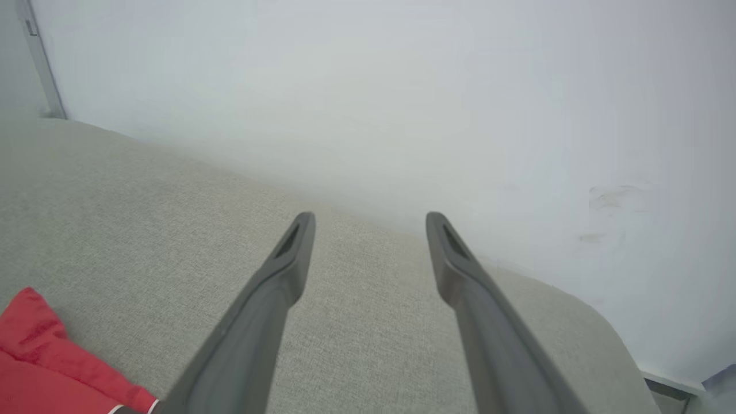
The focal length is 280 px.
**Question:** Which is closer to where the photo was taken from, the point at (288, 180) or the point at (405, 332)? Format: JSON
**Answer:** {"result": "point at (405, 332)"}

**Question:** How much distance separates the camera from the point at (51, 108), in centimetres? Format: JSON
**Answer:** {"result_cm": 75.8}

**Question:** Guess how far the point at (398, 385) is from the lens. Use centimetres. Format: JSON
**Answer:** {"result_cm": 24.9}

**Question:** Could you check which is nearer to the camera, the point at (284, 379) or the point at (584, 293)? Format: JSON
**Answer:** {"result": "point at (284, 379)"}

